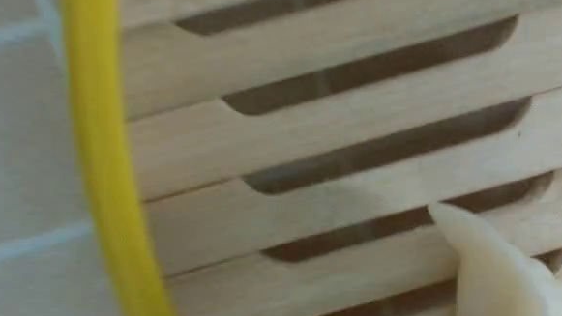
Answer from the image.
The point at (161, 57) — depth? [inches]
Roughly 6.2 inches from the viewpoint.
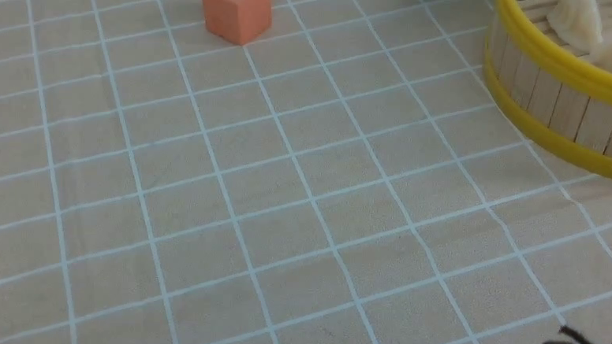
The point at (248, 329) — depth? [inches]
Roughly 14.1 inches from the viewpoint.
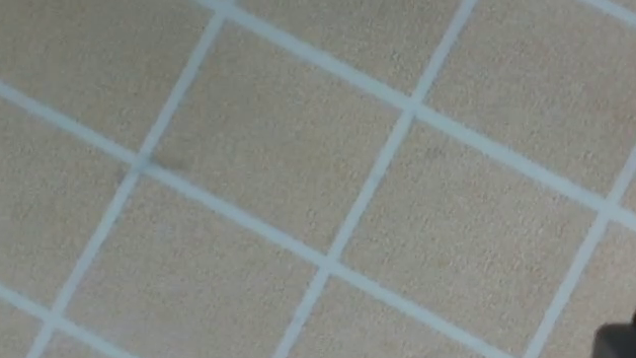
The point at (16, 217) — depth? [inches]
Roughly 8.2 inches from the viewpoint.
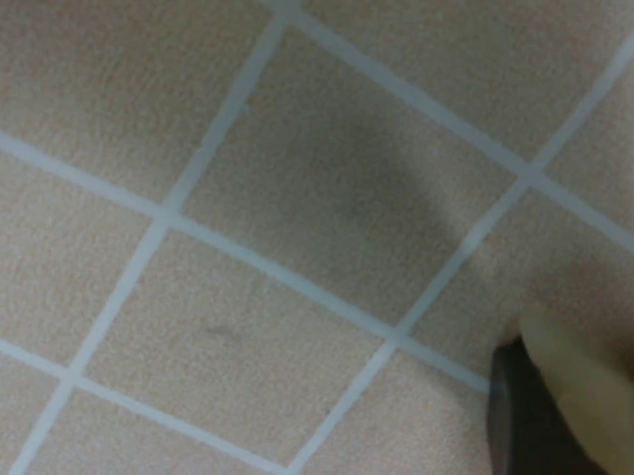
The point at (540, 200) — depth? [inches]
Roughly 4.1 inches from the viewpoint.
